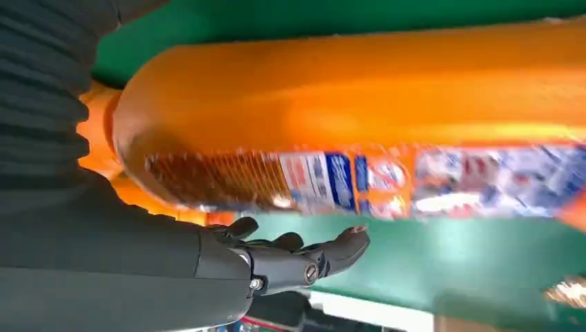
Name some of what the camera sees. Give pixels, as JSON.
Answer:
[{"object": "bottle", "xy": [360, 137]}]

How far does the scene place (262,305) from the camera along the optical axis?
3.276 feet

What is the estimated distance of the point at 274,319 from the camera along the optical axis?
986 millimetres
